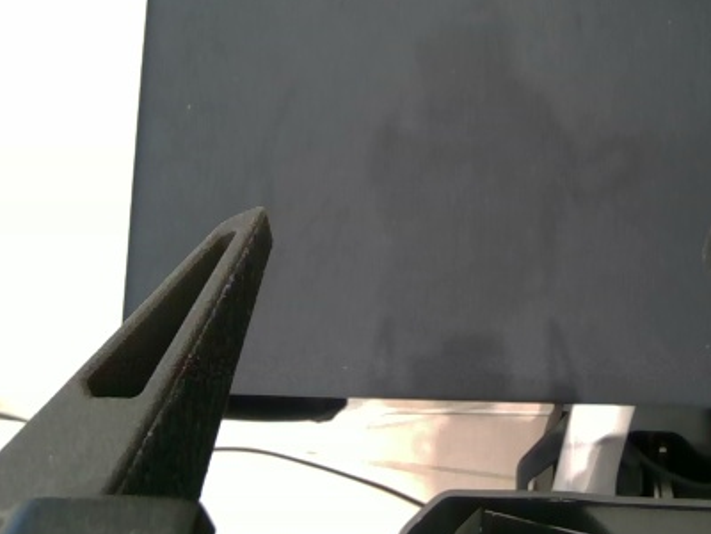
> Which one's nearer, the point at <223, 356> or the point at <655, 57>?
It looks like the point at <223, 356> is nearer.
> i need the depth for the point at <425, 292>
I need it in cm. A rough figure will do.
That's 37 centimeters.
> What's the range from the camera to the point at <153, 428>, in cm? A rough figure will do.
Its depth is about 8 centimeters.
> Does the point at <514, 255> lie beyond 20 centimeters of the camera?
Yes
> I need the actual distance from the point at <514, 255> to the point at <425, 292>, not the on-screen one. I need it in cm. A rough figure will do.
I get 6 centimeters.
